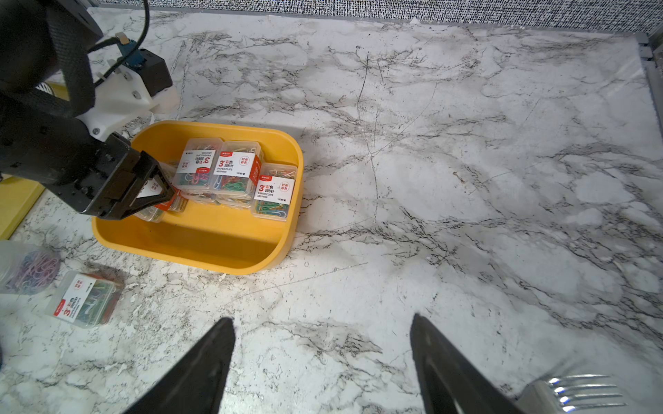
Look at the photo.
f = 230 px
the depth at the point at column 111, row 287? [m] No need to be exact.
Around 0.29 meters
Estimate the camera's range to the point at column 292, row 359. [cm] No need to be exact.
Around 25 centimeters
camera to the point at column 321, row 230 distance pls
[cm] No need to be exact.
Around 30 centimeters
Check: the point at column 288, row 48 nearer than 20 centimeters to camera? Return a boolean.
False
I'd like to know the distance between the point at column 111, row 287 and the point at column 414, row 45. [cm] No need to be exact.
Around 56 centimeters
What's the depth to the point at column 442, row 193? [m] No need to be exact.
Around 0.30 meters
